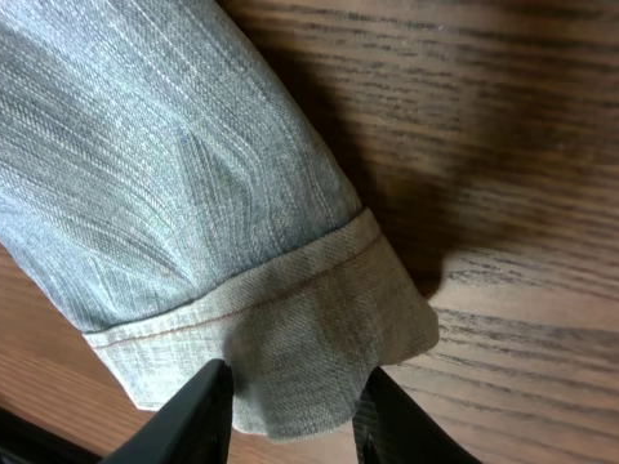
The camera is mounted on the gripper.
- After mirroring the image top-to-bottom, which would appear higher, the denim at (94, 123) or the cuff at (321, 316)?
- the cuff
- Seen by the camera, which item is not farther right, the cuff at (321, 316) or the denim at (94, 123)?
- the denim
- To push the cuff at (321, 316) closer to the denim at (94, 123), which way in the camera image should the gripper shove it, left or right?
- left
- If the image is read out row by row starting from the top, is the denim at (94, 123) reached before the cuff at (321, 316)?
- yes
